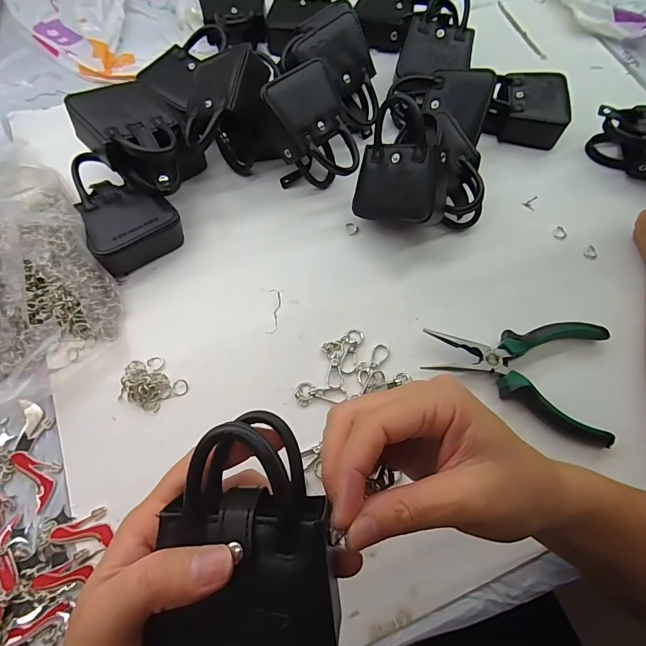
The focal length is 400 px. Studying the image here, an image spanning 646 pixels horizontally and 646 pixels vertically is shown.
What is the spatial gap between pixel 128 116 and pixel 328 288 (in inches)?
8.71

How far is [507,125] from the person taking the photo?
1.381 ft

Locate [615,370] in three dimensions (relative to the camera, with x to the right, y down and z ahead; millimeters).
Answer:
(249, 40, 340)

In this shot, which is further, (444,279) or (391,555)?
(444,279)

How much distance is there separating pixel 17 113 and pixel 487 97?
481mm

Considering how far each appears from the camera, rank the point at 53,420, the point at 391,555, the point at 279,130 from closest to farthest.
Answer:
the point at 391,555 < the point at 53,420 < the point at 279,130

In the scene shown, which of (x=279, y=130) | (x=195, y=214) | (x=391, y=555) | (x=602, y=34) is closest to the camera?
(x=391, y=555)

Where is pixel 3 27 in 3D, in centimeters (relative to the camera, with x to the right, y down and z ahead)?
(-37.8, -34.9, 47.3)

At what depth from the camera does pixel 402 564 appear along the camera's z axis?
27.9 centimetres

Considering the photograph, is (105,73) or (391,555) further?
(105,73)

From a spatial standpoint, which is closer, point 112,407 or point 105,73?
point 112,407

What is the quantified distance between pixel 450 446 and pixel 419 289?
214 millimetres

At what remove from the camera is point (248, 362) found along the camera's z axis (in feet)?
1.095

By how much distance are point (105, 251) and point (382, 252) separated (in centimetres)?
23.9

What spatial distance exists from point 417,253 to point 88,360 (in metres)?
0.304

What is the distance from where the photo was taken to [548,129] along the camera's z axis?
1.350ft

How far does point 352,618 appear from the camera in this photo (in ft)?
0.879

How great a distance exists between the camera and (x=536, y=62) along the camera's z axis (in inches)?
19.15

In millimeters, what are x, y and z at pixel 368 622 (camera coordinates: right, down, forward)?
(30, 200, 267)

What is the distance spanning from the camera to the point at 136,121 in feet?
1.096

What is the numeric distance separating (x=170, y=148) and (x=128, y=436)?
232 mm

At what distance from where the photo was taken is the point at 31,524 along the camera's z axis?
28.2 cm

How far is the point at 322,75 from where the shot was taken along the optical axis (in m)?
0.357
